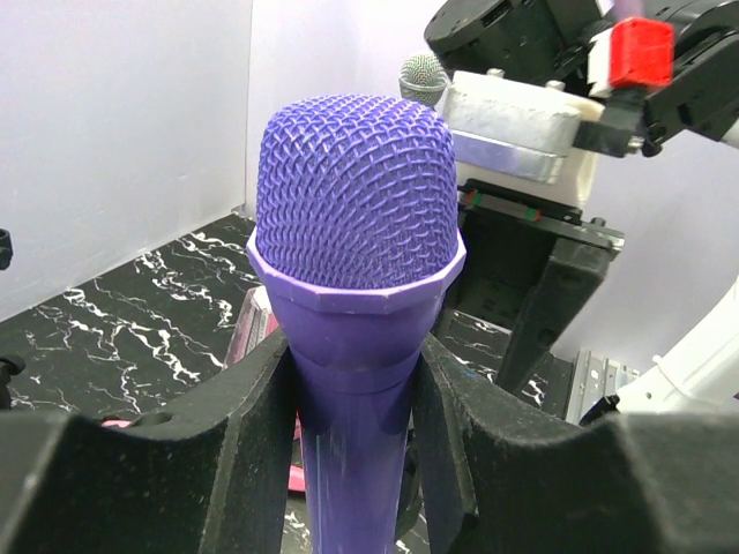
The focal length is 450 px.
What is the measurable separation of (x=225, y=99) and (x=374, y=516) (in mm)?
851

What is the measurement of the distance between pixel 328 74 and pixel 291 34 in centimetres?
9.6

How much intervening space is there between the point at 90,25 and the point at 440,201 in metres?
0.698

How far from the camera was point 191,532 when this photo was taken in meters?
0.056

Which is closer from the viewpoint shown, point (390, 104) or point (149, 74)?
point (390, 104)

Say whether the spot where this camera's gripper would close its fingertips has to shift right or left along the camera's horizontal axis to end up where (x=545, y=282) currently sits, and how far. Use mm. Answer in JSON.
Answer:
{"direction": "right", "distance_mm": 77}

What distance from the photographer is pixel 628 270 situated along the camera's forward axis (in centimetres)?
68.0

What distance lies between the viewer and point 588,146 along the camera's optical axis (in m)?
0.137

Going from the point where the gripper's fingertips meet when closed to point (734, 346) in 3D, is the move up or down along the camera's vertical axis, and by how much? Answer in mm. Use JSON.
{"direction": "down", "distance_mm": 39}

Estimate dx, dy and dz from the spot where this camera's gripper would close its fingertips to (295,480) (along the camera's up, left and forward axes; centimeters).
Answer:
(-19.6, 6.9, 33.3)

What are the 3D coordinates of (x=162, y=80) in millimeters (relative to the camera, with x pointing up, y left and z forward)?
(318, 315, 710)

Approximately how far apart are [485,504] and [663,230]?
710mm

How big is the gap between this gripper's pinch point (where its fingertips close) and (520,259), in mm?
96

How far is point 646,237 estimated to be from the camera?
2.124 feet

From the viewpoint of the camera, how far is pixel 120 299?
2.296ft

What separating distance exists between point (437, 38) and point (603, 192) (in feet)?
1.757

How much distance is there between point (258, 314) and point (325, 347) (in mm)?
367

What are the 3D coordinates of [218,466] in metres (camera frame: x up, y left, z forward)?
(-0.023, 0.017, 0.055)

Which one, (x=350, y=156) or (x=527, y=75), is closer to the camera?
(x=350, y=156)

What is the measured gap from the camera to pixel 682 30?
0.207 m

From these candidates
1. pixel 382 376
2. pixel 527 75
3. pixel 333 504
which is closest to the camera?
pixel 382 376

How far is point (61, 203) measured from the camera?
64.4 centimetres

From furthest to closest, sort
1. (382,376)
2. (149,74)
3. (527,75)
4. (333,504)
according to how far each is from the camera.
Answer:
(149,74) → (527,75) → (333,504) → (382,376)

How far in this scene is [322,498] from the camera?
5.44 inches

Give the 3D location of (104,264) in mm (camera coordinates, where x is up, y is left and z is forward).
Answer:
(26, 428, 748)

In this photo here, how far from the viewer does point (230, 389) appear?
0.089 meters

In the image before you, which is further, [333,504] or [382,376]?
[333,504]
